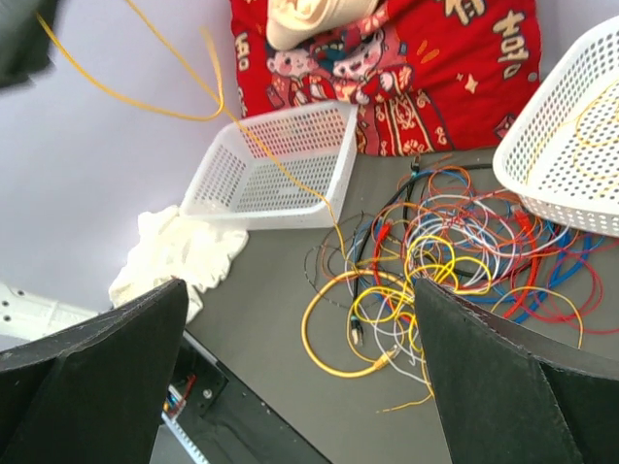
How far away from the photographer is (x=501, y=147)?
0.516m

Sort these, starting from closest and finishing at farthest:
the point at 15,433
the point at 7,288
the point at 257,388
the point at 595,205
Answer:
the point at 15,433 → the point at 595,205 → the point at 7,288 → the point at 257,388

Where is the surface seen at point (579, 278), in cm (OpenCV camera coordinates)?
(33.4, 5.7, 46.4)

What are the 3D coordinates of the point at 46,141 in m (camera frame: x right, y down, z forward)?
(-0.475, -0.164, 0.681)

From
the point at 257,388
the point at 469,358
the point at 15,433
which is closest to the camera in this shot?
the point at 15,433

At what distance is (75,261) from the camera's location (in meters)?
0.774

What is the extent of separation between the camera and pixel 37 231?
0.709 metres

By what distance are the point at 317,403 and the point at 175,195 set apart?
0.589 m

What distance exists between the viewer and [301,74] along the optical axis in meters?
0.728

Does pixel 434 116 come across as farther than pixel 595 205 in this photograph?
Yes

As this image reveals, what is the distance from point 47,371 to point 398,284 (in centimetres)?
53.6

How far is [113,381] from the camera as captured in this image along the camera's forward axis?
9.0 centimetres

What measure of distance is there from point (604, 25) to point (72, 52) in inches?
34.18

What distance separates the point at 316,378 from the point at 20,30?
1.655 feet

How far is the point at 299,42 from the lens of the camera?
71.5cm

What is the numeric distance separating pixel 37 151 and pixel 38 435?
2.537 feet

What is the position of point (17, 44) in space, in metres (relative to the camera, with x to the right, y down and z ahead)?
(-0.151, -0.097, 0.196)

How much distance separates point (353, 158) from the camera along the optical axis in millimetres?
724

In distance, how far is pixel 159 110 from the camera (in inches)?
31.81

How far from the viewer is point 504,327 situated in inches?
3.76

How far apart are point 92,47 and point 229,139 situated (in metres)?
0.305

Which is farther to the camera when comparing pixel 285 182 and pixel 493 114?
pixel 285 182

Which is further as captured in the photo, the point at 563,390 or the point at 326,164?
the point at 326,164
